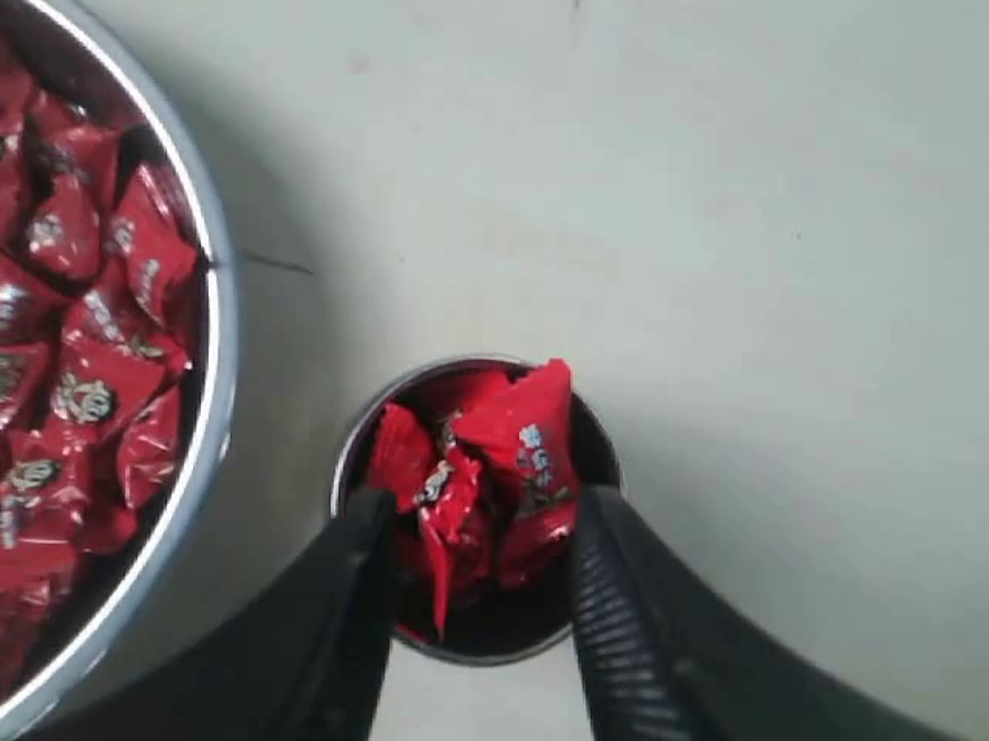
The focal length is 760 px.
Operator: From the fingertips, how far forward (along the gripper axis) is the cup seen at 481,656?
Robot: approx. 29 millimetres
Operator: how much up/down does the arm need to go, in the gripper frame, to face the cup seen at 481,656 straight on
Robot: 50 millimetres down
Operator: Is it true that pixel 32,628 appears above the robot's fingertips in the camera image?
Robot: no
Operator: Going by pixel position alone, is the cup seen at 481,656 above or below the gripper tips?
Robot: below
